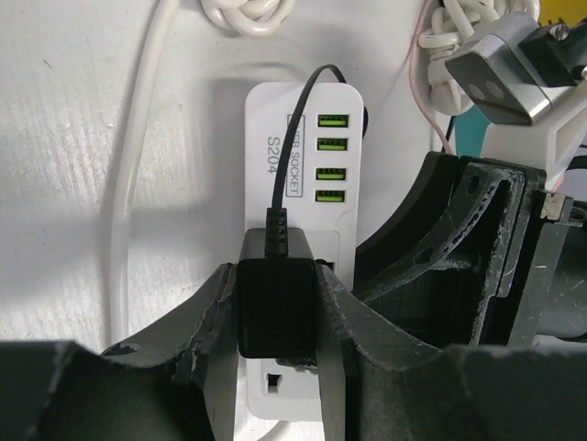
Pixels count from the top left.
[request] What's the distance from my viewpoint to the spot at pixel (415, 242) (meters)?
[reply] 0.181 m
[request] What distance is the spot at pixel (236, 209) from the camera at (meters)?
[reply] 0.199 m
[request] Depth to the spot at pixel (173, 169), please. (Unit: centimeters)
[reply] 17.3 cm
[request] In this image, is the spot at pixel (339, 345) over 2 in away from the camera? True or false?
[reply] true
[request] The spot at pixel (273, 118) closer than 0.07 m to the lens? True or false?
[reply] false
